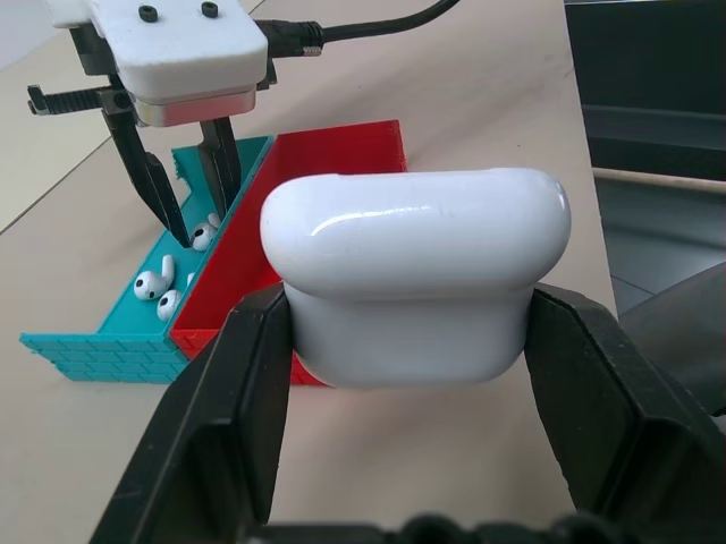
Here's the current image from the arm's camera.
<question>How far are the point at (594, 392) and the point at (339, 334) from each other?
[1] 4.5 cm
[2] 2.8 cm</question>
<answer>1</answer>
<question>Is the point at (594, 392) farther from the camera than the point at (2, 212), or is it the other way around?
[1] the point at (594, 392)
[2] the point at (2, 212)</question>
<answer>2</answer>
<question>what is distance of the point at (389, 354) to the camera
[1] 17.2 cm
[2] 8.9 cm
[3] 33.1 cm</question>
<answer>2</answer>
<question>From the camera, how far is the point at (362, 219)?
[1] 14.2 cm
[2] 3.8 cm
[3] 7.3 cm
[4] 27.5 cm</question>
<answer>3</answer>
<question>Say which is more distant from the camera: the point at (339, 334) or the point at (479, 462).
[1] the point at (479, 462)
[2] the point at (339, 334)</question>
<answer>1</answer>
<question>What's the z-distance of the point at (263, 229) from the camera?
[1] 7.8 cm
[2] 37.2 cm
[3] 81.6 cm
[4] 17.0 cm</question>
<answer>1</answer>
<question>Give the 3D distance separating the point at (389, 354) and the point at (263, 229).
[1] 5.8 cm
[2] 9.7 cm
[3] 2.1 cm
[4] 3.5 cm</question>
<answer>4</answer>
